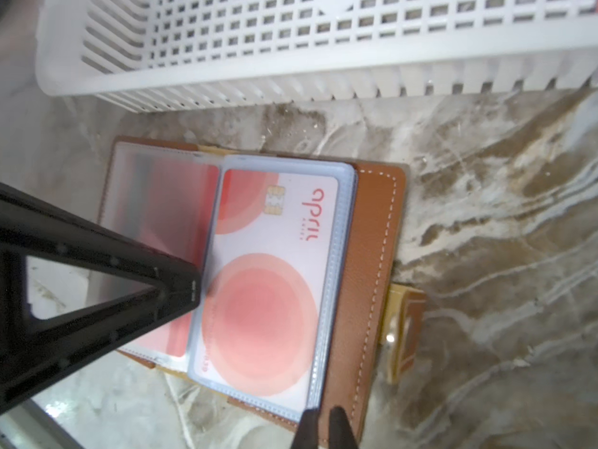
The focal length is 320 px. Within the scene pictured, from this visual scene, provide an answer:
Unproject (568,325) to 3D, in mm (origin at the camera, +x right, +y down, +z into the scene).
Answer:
(86, 30, 94)

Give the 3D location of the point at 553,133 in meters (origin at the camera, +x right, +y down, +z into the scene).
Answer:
(0.086, -0.029, 0.104)

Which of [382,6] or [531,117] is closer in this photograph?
[531,117]

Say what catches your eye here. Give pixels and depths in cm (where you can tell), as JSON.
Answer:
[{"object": "red-blobbed whitish card", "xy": [268, 306], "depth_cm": 13.0}, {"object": "marble table", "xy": [566, 306], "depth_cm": 9.5}, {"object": "white slotted plastic basket", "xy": [318, 77]}, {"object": "tan-brown leather card holder", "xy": [372, 256], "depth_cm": 11.8}]

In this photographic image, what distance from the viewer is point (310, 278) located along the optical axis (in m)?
0.124

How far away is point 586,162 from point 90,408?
0.822 feet

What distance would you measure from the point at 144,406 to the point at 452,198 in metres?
0.172

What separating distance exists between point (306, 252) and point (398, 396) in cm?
6.1

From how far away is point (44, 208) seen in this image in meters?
0.122

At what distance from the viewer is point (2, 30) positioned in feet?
0.362

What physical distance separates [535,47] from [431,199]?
54mm

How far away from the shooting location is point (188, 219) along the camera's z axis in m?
0.154

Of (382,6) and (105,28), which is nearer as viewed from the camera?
(382,6)

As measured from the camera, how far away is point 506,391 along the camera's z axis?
9.9 cm

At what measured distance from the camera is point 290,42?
15.1 centimetres

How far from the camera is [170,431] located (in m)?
0.155

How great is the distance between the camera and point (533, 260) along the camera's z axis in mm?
101

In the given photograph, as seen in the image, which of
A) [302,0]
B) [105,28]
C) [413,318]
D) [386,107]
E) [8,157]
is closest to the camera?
[413,318]
